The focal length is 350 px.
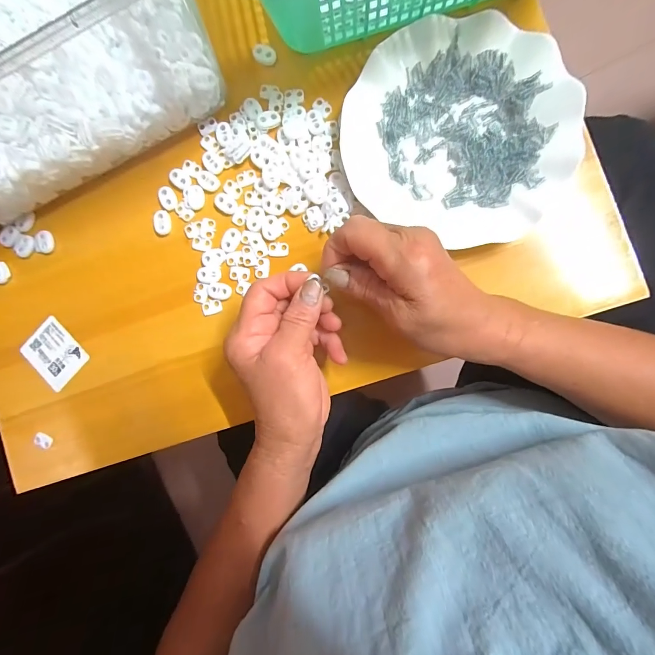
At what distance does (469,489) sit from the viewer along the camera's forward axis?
0.665ft

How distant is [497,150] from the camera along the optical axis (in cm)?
29.2

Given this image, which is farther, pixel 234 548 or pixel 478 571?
pixel 234 548

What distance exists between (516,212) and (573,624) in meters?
0.26

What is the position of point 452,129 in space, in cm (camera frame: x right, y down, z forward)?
(10.6, -16.9, 30.1)

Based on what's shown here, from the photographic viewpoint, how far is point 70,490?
62.2cm

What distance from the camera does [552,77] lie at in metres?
0.28

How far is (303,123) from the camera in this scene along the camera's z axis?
0.32 metres

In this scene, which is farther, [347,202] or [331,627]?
[347,202]

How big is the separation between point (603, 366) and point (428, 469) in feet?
0.45

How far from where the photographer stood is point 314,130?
1.041 feet

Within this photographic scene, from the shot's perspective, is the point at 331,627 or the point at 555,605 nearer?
the point at 555,605

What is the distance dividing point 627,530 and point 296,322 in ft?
0.67

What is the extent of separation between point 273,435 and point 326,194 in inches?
8.06

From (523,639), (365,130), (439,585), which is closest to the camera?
(523,639)

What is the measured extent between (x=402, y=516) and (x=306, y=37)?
0.37 meters

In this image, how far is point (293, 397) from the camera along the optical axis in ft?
0.75

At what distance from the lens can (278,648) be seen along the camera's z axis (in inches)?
7.38

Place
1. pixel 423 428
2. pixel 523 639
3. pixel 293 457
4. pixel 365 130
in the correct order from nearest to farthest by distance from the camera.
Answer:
pixel 523 639, pixel 293 457, pixel 423 428, pixel 365 130

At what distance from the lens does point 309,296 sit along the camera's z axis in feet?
0.82

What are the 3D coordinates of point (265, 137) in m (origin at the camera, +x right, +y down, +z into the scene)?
(-0.057, -0.173, 0.321)

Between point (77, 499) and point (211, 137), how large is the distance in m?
0.66

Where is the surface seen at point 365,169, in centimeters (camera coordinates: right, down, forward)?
(3.2, -13.4, 30.0)
